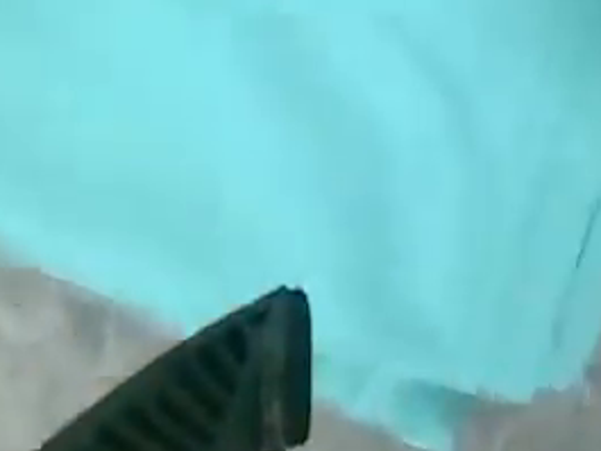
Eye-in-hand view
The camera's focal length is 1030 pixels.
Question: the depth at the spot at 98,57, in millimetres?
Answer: 222 millimetres

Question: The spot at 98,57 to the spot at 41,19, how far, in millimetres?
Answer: 14 millimetres

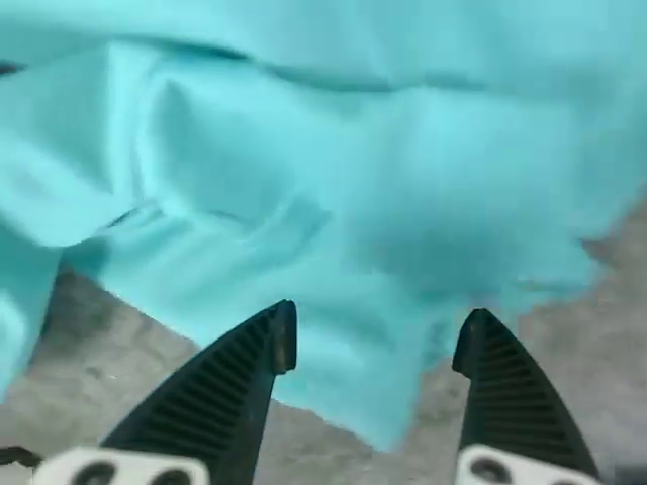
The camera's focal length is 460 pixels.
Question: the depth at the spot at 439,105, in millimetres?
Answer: 136 millimetres

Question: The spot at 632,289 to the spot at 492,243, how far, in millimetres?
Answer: 53 millimetres

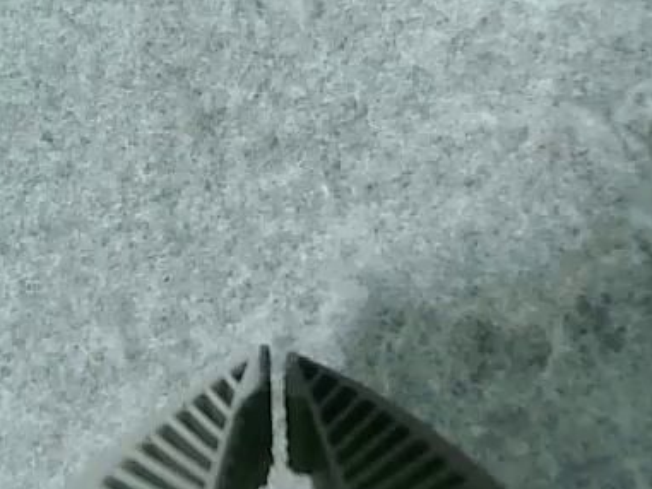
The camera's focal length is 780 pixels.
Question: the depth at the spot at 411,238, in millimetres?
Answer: 163 millimetres

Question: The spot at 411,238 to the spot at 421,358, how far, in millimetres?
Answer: 25 millimetres

